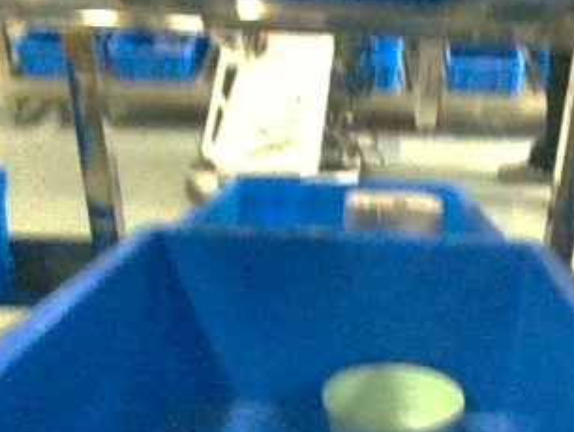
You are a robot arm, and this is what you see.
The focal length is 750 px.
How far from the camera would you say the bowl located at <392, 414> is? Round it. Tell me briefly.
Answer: Roughly 66 cm.
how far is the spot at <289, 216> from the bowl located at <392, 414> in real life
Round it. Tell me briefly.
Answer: 48 cm
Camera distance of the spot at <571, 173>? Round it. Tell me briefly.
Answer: Close to 101 cm.
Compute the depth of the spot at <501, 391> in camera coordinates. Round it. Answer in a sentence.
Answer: The camera is 66 cm from the spot at <501, 391>.
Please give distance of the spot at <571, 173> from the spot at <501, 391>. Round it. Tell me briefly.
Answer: approx 46 cm
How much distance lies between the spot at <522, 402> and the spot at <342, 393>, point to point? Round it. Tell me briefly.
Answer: Estimated: 16 cm.
